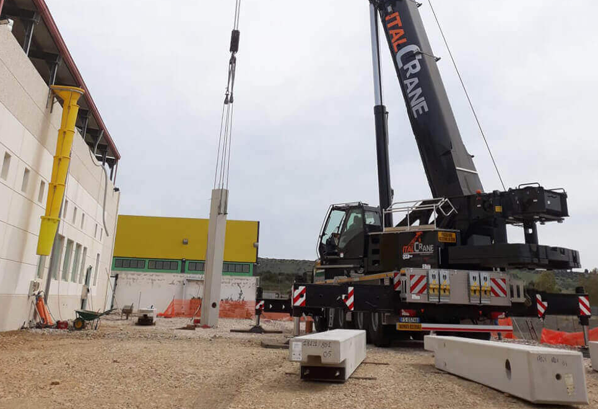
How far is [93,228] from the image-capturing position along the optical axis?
68.1 feet

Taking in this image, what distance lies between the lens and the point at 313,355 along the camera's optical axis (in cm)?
528

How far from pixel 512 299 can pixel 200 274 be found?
1137 inches

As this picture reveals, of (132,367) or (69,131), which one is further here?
(69,131)

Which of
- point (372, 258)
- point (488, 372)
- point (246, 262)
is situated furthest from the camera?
point (246, 262)

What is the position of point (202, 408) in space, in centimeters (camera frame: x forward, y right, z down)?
(428, -89, 189)

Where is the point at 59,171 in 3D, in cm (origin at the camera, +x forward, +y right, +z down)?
(1322, -685, -93)

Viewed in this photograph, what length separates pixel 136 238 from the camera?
37728 mm

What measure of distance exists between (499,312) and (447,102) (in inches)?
197

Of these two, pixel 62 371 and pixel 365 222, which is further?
pixel 365 222

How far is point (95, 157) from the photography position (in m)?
19.5

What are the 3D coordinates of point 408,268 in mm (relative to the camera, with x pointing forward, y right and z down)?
(9403, 2251, 1312)

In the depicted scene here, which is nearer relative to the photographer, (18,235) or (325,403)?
(325,403)

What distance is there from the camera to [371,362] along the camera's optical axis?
7.18 meters

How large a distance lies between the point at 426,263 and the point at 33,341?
846 centimetres

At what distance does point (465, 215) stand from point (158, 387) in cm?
727

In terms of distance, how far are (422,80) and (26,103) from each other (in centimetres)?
994

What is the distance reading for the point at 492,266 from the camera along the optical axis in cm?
924

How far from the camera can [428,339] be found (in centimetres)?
727

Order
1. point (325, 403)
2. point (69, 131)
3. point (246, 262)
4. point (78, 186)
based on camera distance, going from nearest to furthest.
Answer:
point (325, 403) < point (69, 131) < point (78, 186) < point (246, 262)

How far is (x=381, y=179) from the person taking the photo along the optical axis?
1227cm

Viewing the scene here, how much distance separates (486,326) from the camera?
955cm

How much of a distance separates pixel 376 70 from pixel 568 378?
1034 centimetres
